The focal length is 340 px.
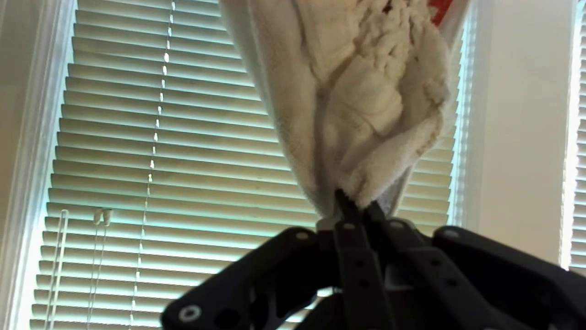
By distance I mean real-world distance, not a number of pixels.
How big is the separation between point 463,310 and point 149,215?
461 mm

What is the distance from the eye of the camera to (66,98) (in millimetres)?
471

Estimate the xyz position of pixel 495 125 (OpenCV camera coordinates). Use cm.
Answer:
(29.5, -6.2, 49.6)

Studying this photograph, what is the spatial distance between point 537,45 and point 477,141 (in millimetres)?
169

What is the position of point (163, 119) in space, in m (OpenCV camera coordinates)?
(-0.188, -0.067, 0.478)

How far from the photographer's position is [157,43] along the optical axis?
487mm

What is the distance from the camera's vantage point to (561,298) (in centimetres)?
9.1

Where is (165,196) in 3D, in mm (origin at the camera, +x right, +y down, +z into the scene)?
(-183, 41, 470)

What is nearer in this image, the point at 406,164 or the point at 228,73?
the point at 406,164

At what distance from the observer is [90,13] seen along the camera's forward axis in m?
0.48

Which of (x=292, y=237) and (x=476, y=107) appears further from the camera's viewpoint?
(x=476, y=107)

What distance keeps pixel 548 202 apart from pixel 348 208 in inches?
19.61

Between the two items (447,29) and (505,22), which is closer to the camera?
(447,29)

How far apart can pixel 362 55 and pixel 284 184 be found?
34.7 centimetres

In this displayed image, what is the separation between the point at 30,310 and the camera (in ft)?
1.49

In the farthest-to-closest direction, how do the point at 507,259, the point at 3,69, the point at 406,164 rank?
the point at 3,69
the point at 406,164
the point at 507,259

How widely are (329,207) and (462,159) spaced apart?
42.7 centimetres

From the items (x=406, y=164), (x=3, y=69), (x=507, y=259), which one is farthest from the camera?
(x=3, y=69)

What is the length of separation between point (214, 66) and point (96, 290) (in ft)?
1.15

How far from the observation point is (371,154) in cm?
14.4

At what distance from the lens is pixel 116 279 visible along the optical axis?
0.46m

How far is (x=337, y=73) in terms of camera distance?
153 mm

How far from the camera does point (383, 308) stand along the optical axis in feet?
0.25
